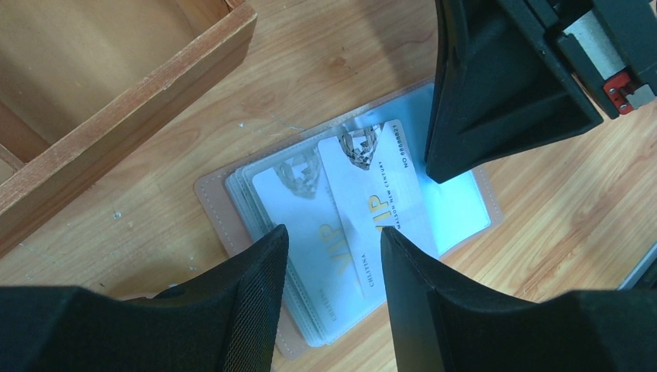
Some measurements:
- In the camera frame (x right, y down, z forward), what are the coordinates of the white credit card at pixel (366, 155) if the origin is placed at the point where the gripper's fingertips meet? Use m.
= (0.017, -0.036, 0.027)
